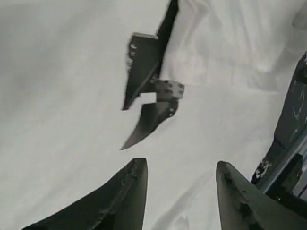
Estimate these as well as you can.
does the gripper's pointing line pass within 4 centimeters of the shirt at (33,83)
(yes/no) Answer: no
